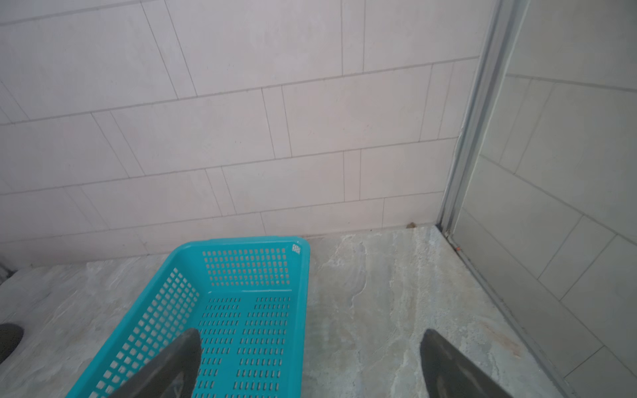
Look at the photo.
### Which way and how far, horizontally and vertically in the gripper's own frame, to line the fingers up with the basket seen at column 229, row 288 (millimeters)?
164 millimeters left / 245 millimeters down.

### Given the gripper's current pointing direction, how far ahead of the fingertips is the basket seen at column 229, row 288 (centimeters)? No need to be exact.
27 centimeters.

